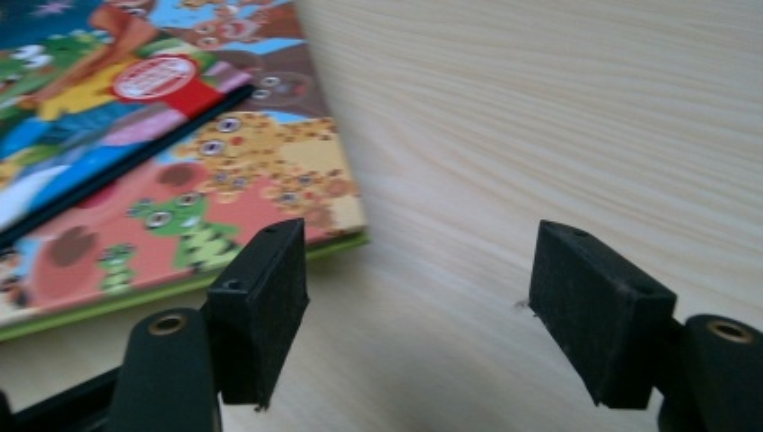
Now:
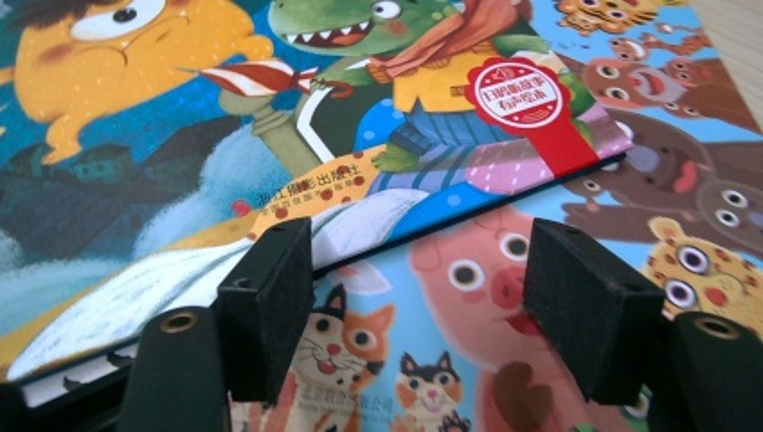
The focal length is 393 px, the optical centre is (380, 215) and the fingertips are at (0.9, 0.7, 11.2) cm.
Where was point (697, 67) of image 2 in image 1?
[273, 10]
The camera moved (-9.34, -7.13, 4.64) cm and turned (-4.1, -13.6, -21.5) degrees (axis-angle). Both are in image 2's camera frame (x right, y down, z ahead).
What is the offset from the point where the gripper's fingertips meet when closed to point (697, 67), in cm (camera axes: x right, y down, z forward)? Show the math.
Same point in image 1: (273, 10)
Lens distortion: small
With the camera's turn undone = (273, 10) rotated by (4.1, 13.6, 21.5) degrees = (454, -32)
Shift in x = 454 - 697 = -243 px
Pixels from centre = 454 - 380 = 74 px
Depth = (focal length * move right - pixels from centre * move ahead) / shift = (393 * (-9.34) - 74 * 4.64) / (-243) = (-3670.62 - 343.36) / (-243) = -4013.98 / (-243) = 16.5 cm
Right of the camera = (x - centre x) * depth / focal length = (697 - 380) * 16.5 / 393 = 13.3 cm
Down from the camera = (y - centre y) * depth / focal length = (67 - 215) * 16.5 / 393 = -6.2 cm
Offset = (right, down, depth) - fingertips = (13.3, -6.2, 16.5) - (0.9, 0.7, 11.2) = (12.4, -6.9, 5.3) cm
Is that point where the fingertips would close? no
